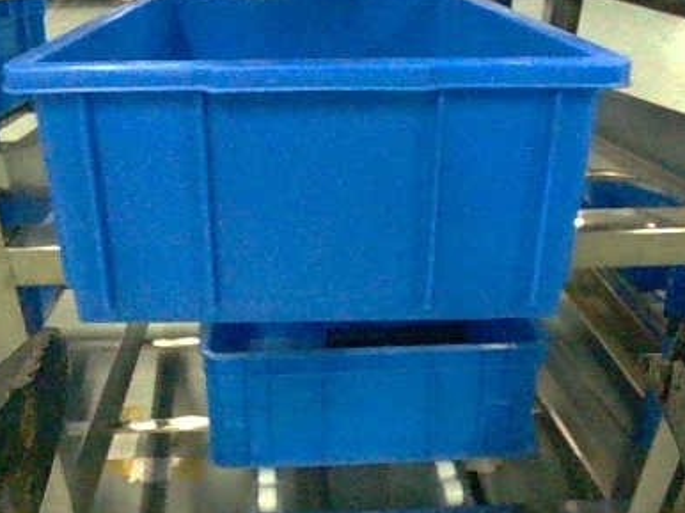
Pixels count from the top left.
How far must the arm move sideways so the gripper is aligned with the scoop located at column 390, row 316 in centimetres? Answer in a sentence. I don't see a scoop.
